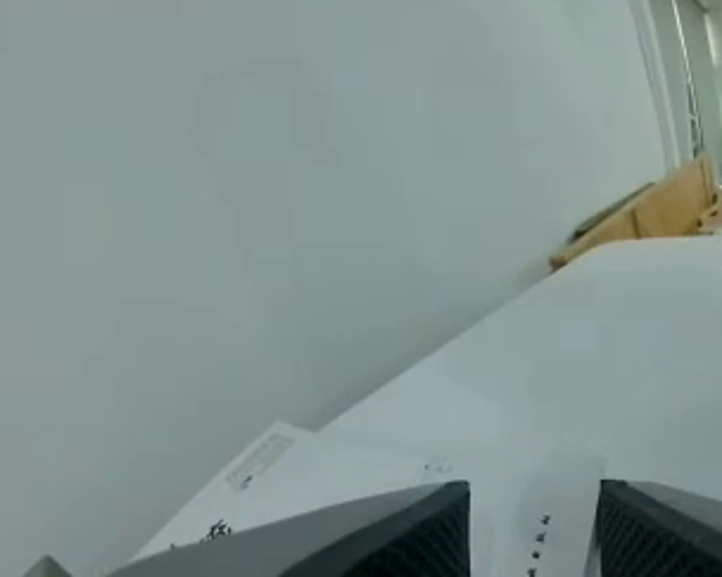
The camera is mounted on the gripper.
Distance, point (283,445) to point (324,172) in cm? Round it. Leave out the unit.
30
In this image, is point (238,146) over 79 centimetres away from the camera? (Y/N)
N
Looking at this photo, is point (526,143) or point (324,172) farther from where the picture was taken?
point (526,143)
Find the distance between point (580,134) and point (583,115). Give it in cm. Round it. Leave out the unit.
6
